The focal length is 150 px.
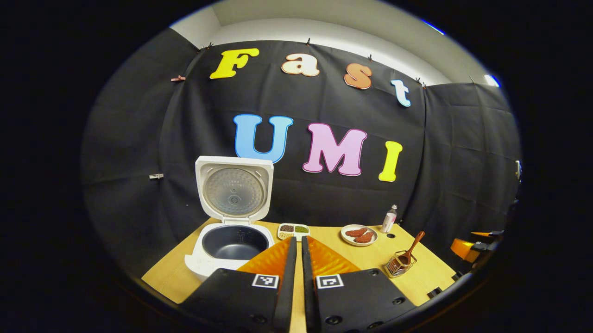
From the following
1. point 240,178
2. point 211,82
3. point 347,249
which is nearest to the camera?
point 240,178

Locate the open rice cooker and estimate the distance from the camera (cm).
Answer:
(231, 240), 43.3 cm

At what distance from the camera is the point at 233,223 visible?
442 mm

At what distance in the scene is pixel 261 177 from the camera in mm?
429

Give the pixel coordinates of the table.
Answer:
(407, 287)

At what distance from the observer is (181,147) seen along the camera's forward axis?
69.8 cm

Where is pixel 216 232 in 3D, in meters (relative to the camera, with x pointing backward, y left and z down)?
(-0.388, 0.263, 0.231)

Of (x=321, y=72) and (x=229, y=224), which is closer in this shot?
(x=229, y=224)

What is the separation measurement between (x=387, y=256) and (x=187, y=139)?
1.264 meters

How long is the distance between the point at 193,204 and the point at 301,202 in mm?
676

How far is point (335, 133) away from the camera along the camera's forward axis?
30.53 inches

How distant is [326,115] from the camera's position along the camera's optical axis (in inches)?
30.02

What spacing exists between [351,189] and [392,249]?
1.499ft

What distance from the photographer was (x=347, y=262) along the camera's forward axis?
0.302 feet

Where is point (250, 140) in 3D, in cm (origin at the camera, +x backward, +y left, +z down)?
(-76.6, 25.6, -18.3)

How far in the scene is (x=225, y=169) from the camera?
1.281 feet

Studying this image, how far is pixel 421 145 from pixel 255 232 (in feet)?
3.894

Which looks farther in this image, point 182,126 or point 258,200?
point 182,126

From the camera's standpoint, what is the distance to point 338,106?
0.752 m
